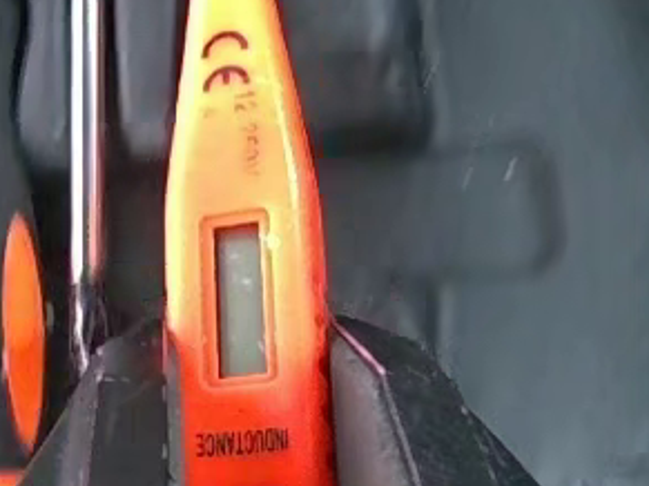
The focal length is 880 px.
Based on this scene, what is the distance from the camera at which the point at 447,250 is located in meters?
0.117

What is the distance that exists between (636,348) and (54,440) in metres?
0.073

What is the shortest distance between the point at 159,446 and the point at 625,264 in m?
0.068

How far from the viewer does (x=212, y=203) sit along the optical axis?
0.096m

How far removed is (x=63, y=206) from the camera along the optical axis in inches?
4.63

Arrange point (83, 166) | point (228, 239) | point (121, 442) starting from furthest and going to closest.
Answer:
1. point (83, 166)
2. point (228, 239)
3. point (121, 442)

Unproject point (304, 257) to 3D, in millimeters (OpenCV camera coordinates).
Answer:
(-2, 2, 93)

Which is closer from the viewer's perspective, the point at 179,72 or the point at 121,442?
the point at 121,442

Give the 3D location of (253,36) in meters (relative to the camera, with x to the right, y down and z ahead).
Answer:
(-0.008, -0.023, 0.102)

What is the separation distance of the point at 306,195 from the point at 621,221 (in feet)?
0.142

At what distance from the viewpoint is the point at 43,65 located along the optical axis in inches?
4.68

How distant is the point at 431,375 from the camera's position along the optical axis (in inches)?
3.41

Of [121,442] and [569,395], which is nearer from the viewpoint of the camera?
[121,442]

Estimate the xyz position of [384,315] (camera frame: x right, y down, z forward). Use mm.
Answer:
(7, 9, 116)

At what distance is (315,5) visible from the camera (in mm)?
111

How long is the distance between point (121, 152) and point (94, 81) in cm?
1.0

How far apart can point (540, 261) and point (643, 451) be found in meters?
0.026

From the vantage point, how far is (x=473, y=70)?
0.401 ft

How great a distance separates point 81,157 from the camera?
0.116 metres

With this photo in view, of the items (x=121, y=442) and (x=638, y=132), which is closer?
(x=121, y=442)

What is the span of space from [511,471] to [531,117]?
5.8 cm

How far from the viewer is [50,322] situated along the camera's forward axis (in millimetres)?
116

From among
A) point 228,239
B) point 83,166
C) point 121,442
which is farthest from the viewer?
point 83,166
